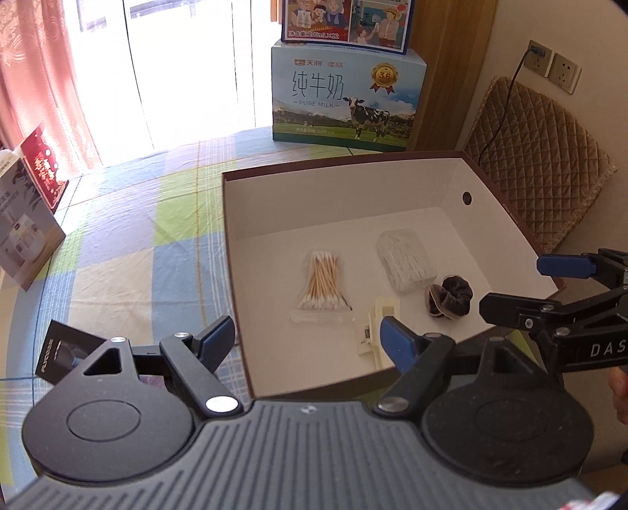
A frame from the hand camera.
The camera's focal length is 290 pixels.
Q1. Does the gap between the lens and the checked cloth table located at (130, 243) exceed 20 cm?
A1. yes

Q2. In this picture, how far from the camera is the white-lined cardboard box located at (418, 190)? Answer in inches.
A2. 16.4 in

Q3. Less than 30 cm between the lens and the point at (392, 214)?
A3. no

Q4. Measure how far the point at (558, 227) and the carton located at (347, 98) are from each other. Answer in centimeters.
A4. 59.2 cm

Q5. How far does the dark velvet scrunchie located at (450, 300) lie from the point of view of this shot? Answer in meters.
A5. 0.312 m

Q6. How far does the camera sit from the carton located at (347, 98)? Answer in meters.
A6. 0.476 m

